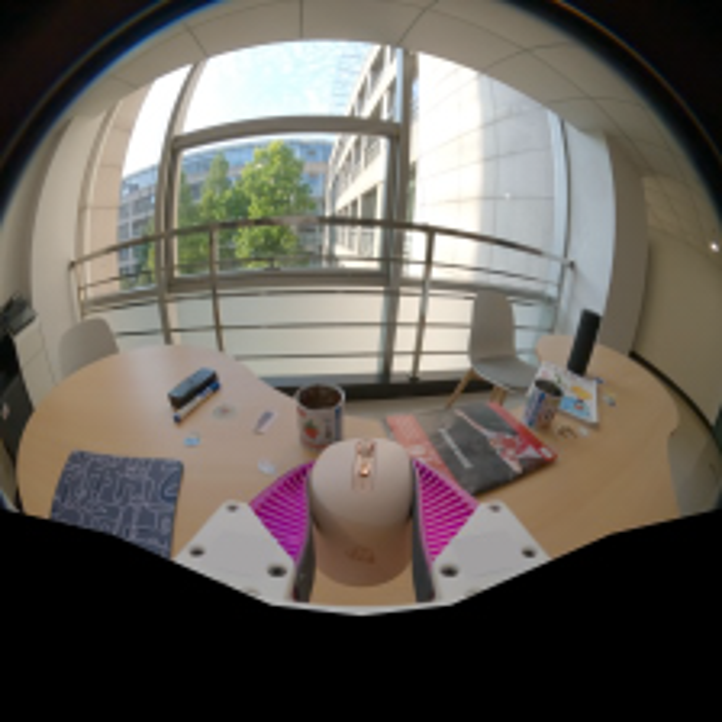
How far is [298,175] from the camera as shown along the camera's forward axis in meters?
1.390

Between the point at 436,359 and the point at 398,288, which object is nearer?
the point at 398,288

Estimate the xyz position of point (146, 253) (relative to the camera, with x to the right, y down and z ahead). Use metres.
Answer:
(-1.443, -0.719, 1.363)

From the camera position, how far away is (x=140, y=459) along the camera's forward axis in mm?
337

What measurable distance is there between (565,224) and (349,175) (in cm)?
187.0

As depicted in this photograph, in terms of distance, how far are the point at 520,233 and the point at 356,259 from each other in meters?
1.702

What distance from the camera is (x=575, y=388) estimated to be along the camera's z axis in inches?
25.05

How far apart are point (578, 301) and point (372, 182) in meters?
1.882

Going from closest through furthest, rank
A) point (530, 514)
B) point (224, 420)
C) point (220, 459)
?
point (530, 514) → point (220, 459) → point (224, 420)

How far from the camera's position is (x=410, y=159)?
1.416 meters

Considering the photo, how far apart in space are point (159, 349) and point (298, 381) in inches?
45.09

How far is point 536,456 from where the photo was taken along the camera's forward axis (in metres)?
0.412

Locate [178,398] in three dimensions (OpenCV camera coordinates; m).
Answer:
(-0.359, 0.075, 0.466)

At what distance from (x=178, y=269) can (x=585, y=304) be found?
10.027 ft

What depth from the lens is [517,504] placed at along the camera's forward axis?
330mm

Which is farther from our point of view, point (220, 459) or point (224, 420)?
point (224, 420)

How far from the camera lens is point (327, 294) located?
172.7 centimetres

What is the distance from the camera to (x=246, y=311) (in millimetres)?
1642

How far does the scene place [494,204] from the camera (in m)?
2.002

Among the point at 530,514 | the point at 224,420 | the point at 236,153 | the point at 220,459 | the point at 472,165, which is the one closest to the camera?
the point at 530,514

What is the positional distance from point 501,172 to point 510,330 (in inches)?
63.70

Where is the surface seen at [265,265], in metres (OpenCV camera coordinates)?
(-0.584, -0.576, 1.592)
